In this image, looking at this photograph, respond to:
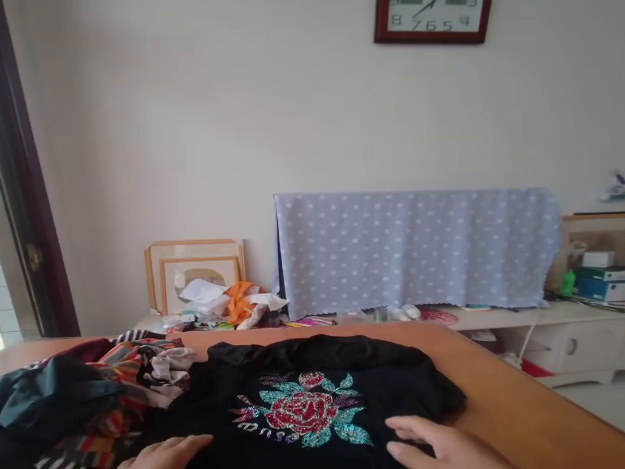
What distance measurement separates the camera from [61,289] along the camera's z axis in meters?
1.306

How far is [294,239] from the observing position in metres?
1.387

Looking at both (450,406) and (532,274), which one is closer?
(450,406)

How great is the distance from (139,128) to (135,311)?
3.837 feet

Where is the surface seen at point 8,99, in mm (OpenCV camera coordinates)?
(-1089, -638, 1058)

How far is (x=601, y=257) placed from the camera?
6.697ft

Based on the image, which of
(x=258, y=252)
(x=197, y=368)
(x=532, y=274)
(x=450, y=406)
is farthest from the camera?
(x=532, y=274)

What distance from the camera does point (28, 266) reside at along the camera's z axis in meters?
1.118

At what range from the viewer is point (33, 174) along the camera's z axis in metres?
1.125

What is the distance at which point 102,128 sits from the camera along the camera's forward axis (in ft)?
4.195

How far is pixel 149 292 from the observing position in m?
1.531

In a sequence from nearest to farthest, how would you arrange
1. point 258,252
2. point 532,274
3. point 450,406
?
point 450,406 < point 258,252 < point 532,274

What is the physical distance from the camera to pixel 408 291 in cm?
161.2

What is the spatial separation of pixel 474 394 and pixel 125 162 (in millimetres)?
1568

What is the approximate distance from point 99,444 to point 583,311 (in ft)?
6.922

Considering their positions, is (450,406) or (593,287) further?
(593,287)

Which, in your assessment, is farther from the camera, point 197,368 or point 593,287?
point 593,287

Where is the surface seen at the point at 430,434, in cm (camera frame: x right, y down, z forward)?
(12.0, 27.7, 32.8)

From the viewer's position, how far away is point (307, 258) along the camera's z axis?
4.680ft

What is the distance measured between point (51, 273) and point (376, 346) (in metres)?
1.406

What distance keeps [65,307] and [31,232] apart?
52.8 cm

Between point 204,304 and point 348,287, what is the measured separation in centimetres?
67.9

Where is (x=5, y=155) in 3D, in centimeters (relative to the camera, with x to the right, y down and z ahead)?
(-112.0, -38.3, 105.2)
